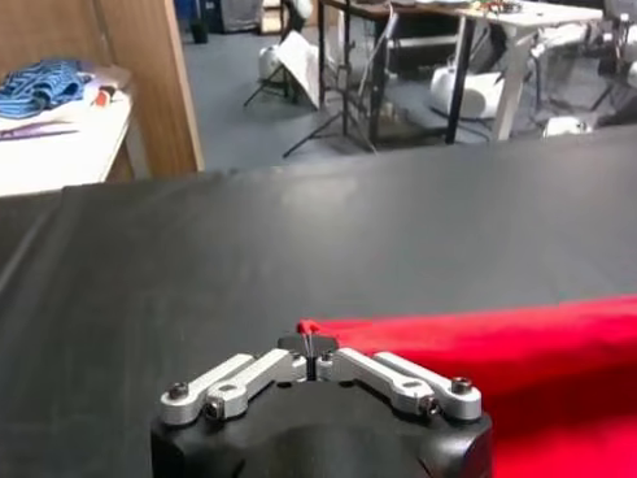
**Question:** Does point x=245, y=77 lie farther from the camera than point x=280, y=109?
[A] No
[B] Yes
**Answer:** B

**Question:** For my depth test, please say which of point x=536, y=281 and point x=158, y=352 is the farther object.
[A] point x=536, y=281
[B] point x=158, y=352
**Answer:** A

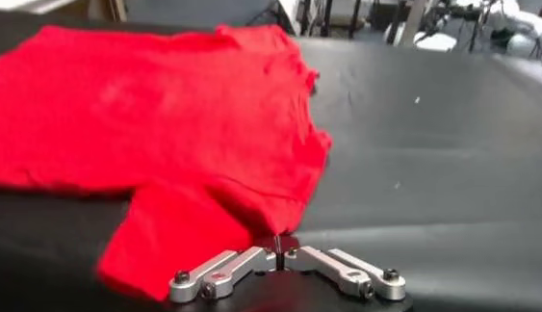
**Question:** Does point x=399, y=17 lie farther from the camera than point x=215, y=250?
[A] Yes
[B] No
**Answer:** A

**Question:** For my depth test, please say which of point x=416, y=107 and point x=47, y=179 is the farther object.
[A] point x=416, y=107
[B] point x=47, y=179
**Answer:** A

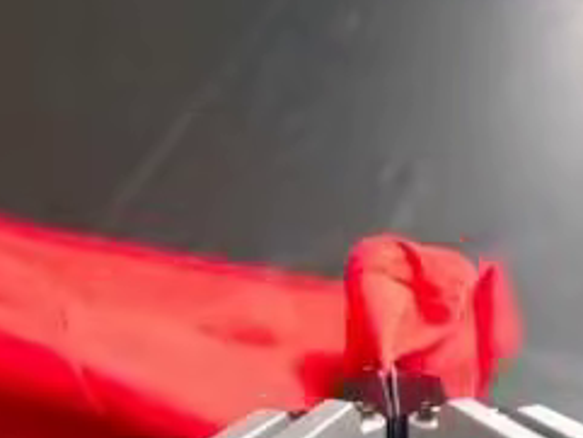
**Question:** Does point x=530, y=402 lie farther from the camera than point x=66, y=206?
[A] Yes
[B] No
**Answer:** B

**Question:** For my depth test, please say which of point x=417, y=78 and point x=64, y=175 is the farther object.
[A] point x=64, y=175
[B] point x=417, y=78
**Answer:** B

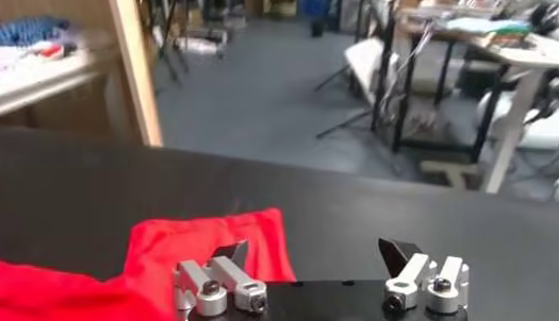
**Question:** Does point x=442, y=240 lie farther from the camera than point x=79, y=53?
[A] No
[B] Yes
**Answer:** A

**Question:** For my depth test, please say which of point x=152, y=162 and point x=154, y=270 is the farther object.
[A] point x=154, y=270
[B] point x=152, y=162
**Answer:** B

